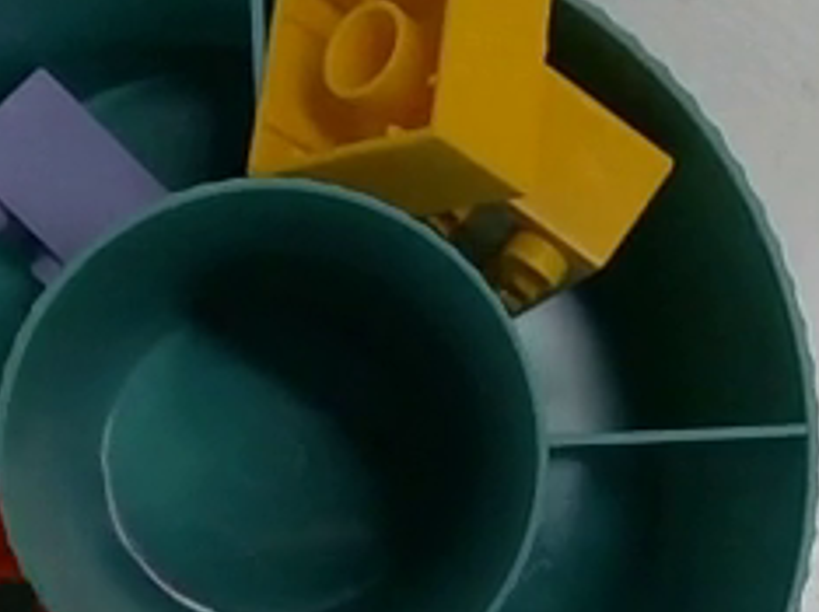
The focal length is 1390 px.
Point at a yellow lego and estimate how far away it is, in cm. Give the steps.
Position in the image: (404, 75)
Edge pixels: (268, 54), (544, 64)
Span in the image = sqrt((544 - 268)^2 + (64 - 54)^2) = 276 px
Actual span ≈ 3.6 cm
Distance = focal length * actual span / span in the image = 1390 * 3.6 / 276 = 18.1 cm
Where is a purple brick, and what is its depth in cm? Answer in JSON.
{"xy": [47, 169], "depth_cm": 20.9}
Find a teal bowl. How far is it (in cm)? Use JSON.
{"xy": [274, 484], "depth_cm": 24.8}
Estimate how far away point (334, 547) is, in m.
0.250
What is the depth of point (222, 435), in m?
0.247
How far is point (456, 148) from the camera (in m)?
0.162
